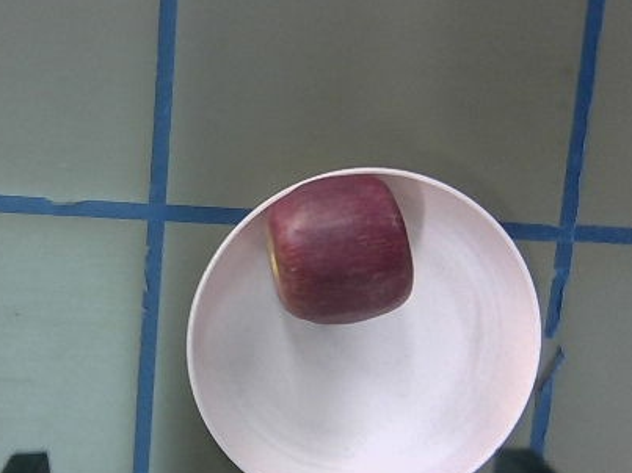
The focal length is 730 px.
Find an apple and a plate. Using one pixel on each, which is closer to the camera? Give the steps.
Apple: pixel (341, 251), depth ≈ 34.7 cm
Plate: pixel (378, 422), depth ≈ 43.8 cm
Compare the depths: 34.7 < 43.8
Closer: apple
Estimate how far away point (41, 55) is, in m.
0.407
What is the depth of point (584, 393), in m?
0.445
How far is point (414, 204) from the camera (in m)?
0.408
